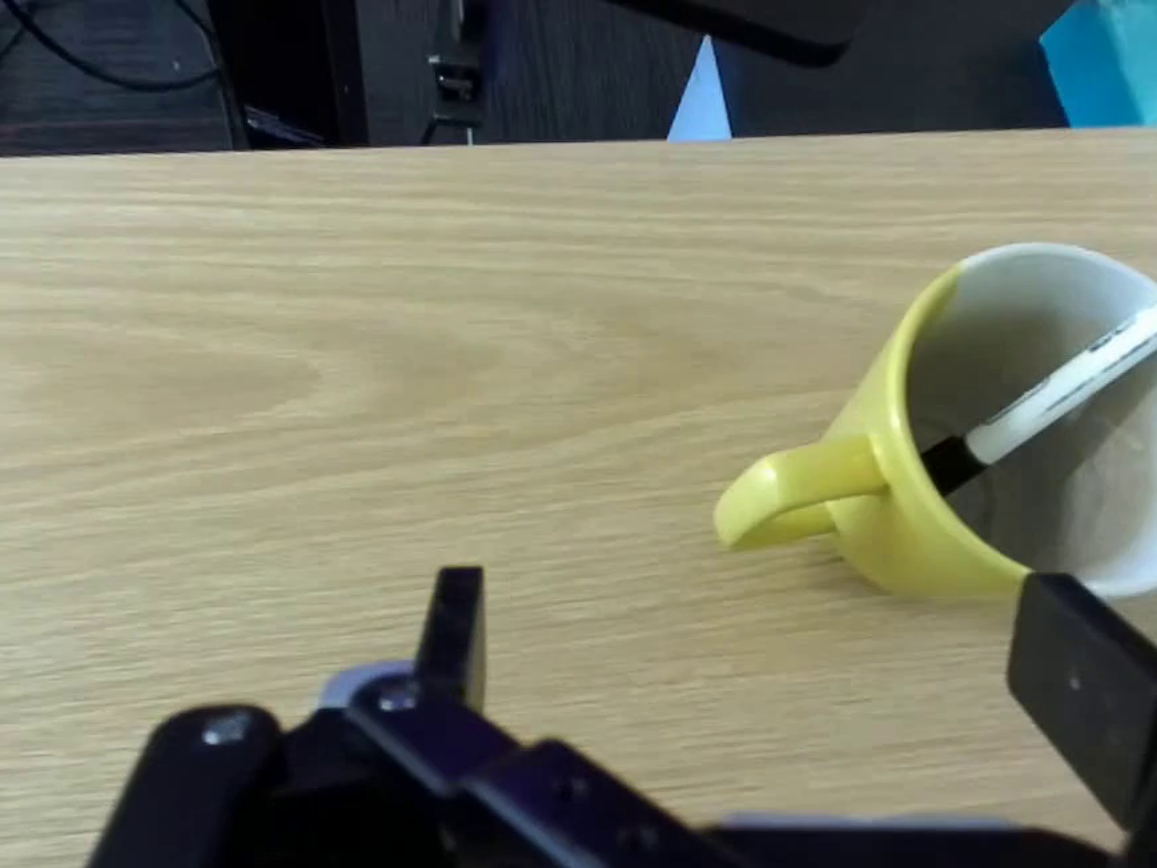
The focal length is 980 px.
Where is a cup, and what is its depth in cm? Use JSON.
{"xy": [1109, 503], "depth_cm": 30.1}
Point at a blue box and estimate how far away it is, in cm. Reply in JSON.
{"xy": [1156, 61], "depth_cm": 63.9}
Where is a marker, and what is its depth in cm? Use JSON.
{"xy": [955, 461], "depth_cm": 31.2}
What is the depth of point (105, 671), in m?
0.309
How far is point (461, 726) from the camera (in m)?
0.110
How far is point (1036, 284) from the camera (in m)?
0.284
